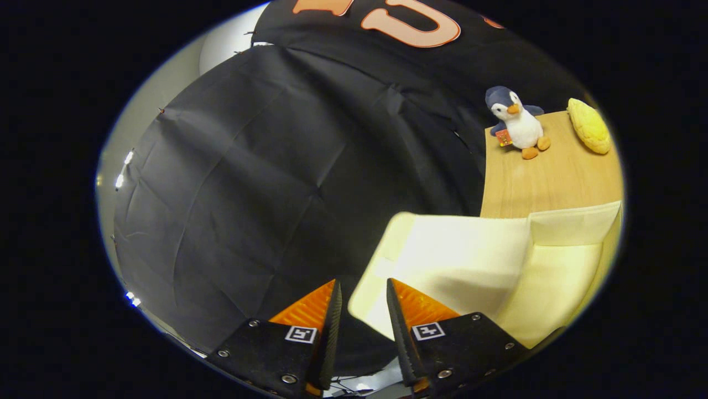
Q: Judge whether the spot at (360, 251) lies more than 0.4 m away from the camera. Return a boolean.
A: True
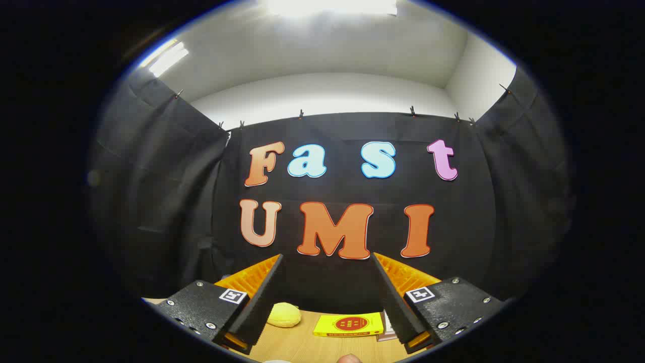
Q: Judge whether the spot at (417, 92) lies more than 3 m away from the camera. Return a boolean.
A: False
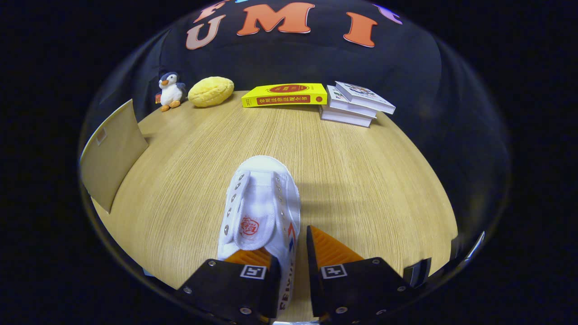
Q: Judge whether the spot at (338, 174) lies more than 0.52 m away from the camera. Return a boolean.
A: False
